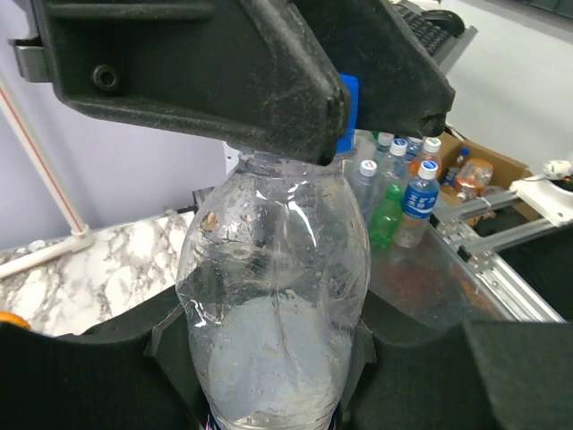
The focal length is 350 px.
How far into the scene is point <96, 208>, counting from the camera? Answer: 80.0 cm
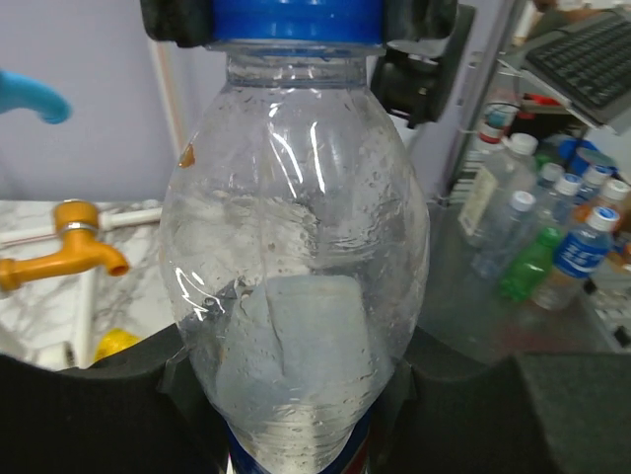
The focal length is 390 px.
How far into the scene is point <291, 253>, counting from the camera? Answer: 7.1 cm
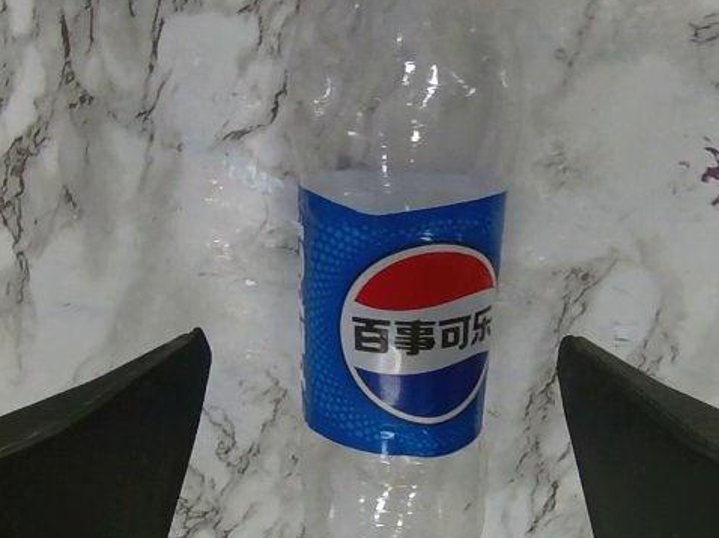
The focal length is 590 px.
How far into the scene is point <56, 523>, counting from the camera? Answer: 8.9 cm
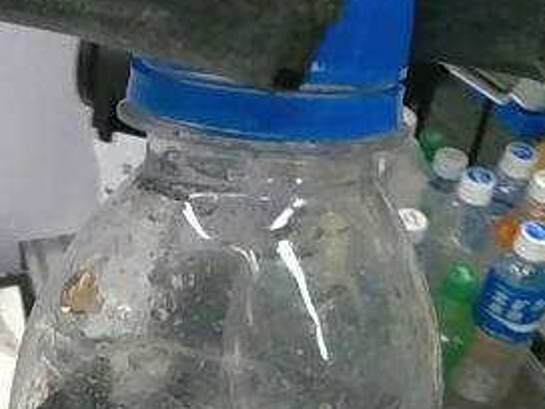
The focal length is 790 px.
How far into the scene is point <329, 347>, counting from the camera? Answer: 8.0 cm
